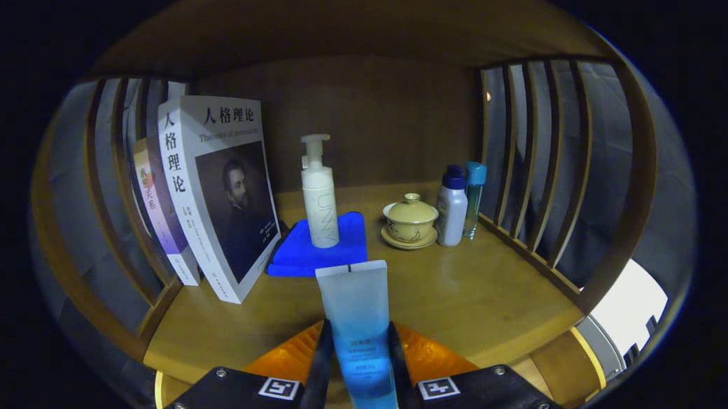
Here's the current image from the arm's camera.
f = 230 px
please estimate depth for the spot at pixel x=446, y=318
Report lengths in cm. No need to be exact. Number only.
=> 21
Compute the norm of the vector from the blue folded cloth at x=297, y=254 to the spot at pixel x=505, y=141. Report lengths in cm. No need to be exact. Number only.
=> 39
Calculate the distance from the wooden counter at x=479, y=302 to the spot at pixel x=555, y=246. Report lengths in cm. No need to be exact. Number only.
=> 15
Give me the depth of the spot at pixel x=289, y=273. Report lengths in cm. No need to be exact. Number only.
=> 28
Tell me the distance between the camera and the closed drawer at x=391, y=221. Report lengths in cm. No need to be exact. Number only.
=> not in the image
